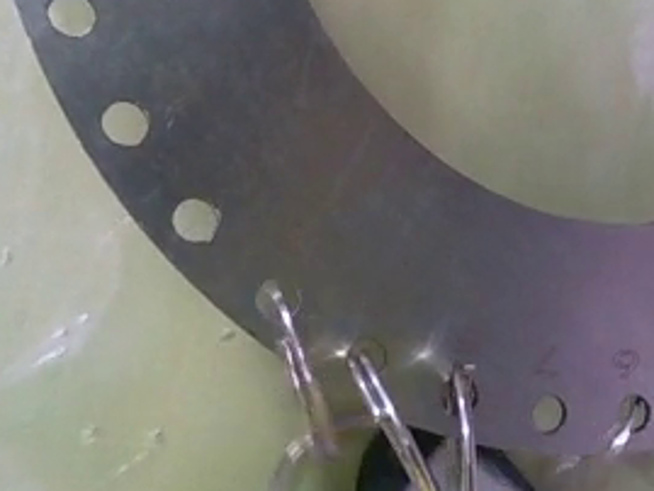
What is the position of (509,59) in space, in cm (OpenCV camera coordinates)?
(2.4, -2.4, 12.0)

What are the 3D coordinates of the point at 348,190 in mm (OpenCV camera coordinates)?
(3, -7, 113)

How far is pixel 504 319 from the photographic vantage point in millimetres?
119

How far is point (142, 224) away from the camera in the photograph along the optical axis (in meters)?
0.109

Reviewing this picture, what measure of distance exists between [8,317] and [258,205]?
0.101 ft

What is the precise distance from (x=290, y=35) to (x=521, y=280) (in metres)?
0.042

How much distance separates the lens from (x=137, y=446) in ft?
0.385

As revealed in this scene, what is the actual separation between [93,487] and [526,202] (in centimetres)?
6.4

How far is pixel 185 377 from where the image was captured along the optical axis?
11.7 centimetres

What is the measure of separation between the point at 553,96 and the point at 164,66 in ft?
0.164

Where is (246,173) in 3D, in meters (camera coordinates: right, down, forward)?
(-0.009, -0.008, 0.110)

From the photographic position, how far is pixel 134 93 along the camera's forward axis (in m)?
0.106

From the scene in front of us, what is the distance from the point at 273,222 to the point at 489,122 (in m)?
0.032

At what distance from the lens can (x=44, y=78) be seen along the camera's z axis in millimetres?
109

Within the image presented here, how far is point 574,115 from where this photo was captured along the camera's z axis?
0.123 meters

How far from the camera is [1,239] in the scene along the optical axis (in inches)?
4.37

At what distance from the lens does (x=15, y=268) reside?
0.112 metres

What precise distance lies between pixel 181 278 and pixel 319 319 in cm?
1.7
